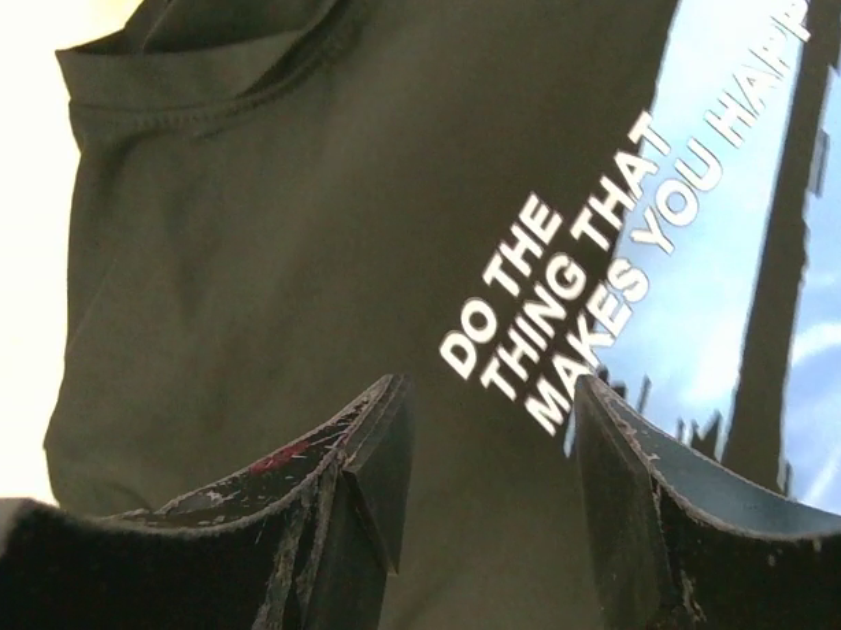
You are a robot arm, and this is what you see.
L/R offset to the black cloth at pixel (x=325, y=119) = Left: 5.8cm
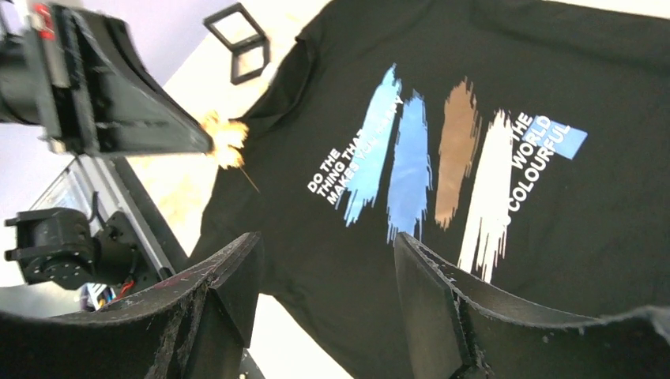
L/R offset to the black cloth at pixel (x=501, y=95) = Right: 19.3cm
